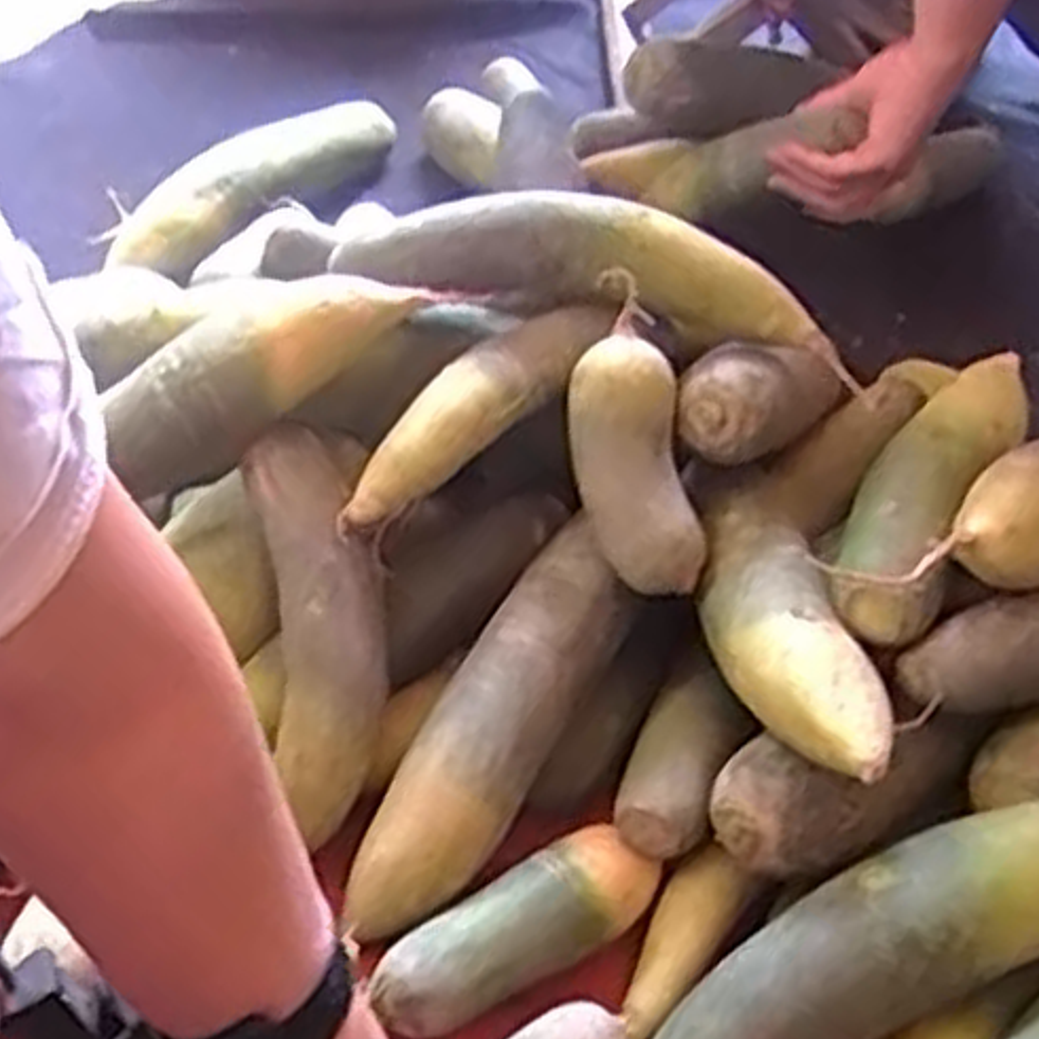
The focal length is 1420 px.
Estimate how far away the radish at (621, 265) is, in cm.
70.3
